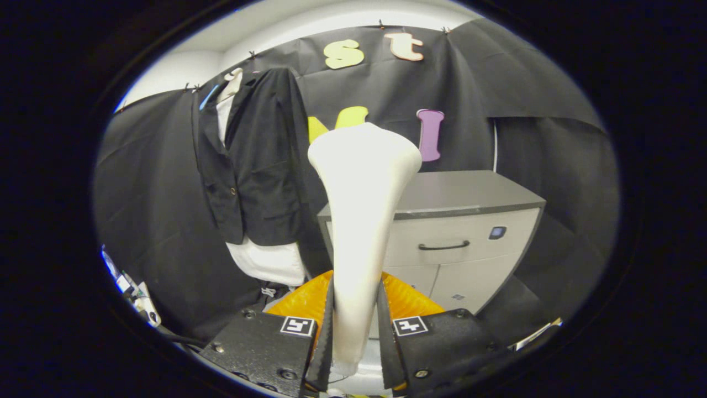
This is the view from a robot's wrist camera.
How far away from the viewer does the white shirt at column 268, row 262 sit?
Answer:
About 19.1 inches
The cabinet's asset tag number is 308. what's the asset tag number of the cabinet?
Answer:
The cabinet's asset tag number is 308.
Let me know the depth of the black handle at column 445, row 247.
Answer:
About 13.3 inches
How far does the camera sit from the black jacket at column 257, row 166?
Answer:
About 16.3 inches
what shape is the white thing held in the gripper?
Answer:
long, with a wider rounded top
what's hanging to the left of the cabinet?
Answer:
a black jacket
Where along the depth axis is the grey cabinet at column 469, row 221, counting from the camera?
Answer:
About 12.8 inches
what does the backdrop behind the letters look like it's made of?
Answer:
It looks like black fabric.
